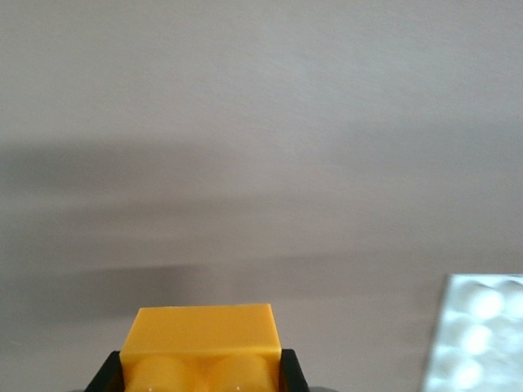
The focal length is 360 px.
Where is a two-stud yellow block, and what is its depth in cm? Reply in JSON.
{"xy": [199, 360], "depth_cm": 13.9}
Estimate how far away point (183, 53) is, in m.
0.221
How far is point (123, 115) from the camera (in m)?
0.227
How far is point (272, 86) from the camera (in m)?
0.231
